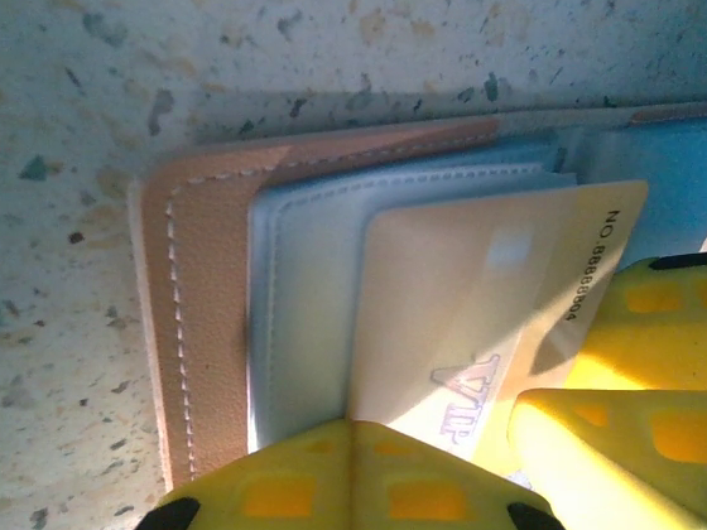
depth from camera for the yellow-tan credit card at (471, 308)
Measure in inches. Around 3.5 in.
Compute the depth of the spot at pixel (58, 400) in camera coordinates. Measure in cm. Around 6.3 cm.
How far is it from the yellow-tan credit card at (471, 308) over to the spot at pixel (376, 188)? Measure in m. My estimate is 0.034 m.
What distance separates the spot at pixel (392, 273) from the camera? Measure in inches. Estimated at 3.0 in.
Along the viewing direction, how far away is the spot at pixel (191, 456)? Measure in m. It's 0.078 m away.
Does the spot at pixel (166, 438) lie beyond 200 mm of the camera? Nope
